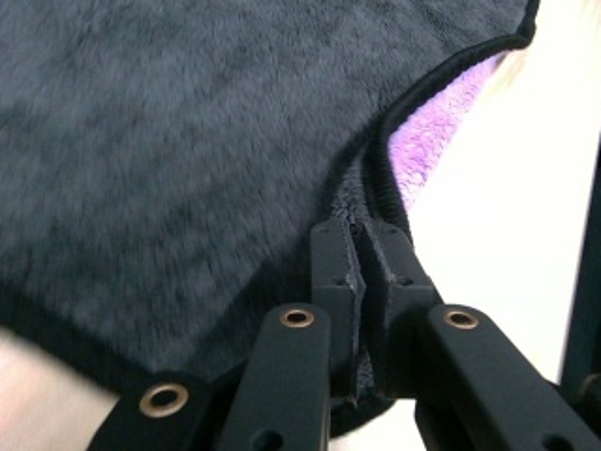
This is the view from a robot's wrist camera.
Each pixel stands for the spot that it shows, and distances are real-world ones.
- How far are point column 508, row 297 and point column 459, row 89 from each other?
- approximately 9.8 cm
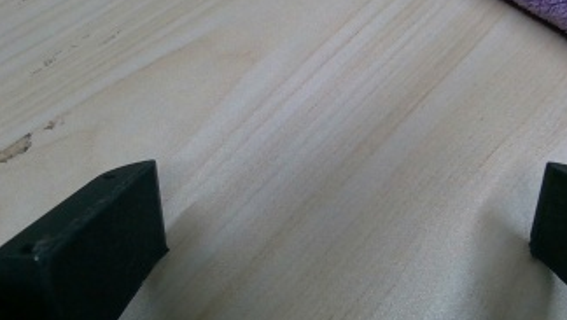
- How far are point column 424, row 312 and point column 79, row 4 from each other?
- approximately 14.9 cm
